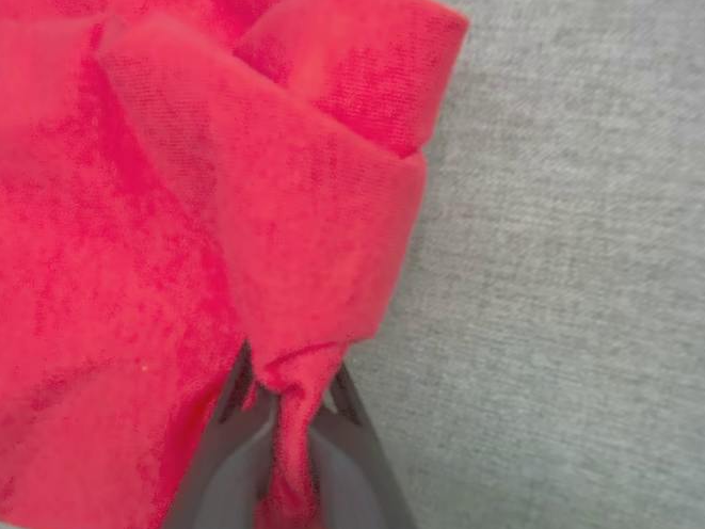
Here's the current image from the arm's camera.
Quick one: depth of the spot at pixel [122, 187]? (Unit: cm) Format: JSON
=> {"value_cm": 11}
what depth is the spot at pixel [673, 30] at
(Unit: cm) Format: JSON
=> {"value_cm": 11}
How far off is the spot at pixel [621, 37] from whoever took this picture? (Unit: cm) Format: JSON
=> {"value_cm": 11}
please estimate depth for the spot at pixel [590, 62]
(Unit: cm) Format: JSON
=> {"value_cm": 11}
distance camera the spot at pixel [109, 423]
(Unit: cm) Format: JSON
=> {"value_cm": 11}
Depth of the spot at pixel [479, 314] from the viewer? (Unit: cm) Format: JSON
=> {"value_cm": 11}
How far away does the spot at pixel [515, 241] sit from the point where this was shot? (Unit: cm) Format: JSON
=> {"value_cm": 11}
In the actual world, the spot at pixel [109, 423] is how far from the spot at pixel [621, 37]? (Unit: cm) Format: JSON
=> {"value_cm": 13}
